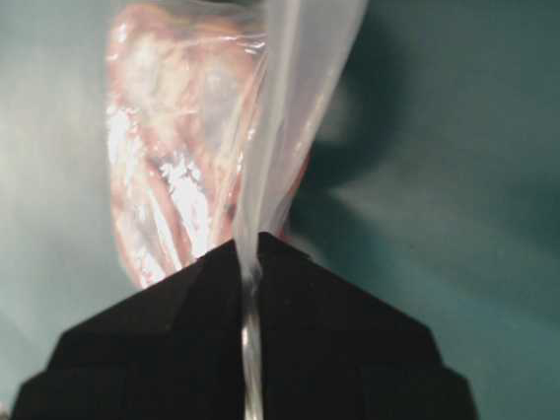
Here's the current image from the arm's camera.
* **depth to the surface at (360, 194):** 19 cm
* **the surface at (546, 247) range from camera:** 15 cm
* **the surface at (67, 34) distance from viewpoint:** 31 cm
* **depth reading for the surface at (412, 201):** 18 cm
